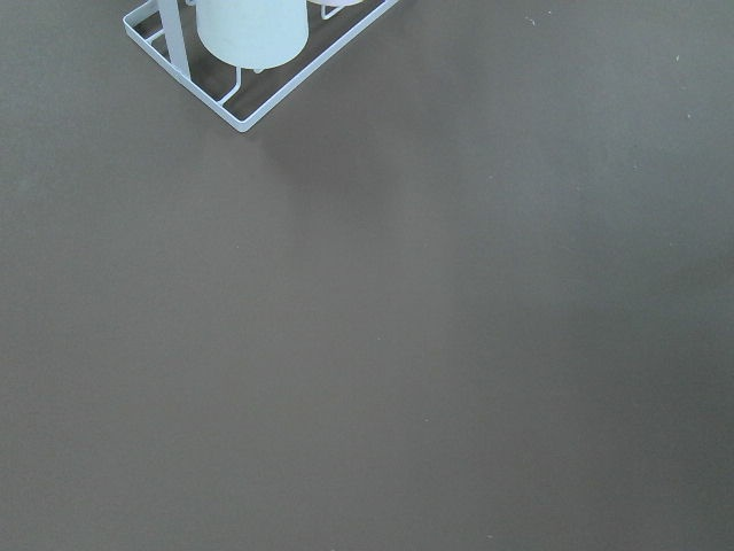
The spot at pixel [411, 351] closer than 0.91 m to the lens? yes
What's the additional depth of the spot at pixel [509, 250] compared with the spot at pixel [297, 483] in m? Something like 0.086 m.
The spot at pixel [255, 48] — depth in m? It's 0.338 m away.
